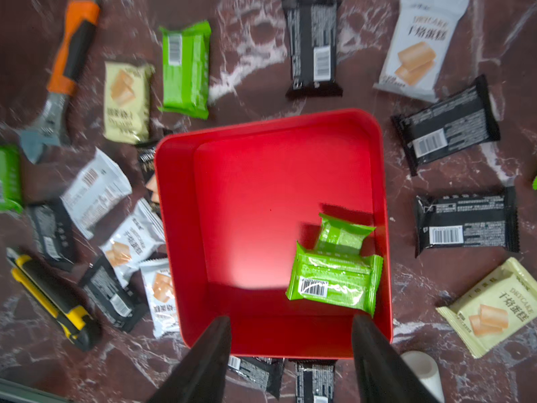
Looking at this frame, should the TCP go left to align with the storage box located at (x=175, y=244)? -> yep
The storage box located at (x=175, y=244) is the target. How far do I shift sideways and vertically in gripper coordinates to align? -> left: 10.6 cm and down: 4.0 cm
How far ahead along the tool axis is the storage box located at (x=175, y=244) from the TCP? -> 10.4 cm
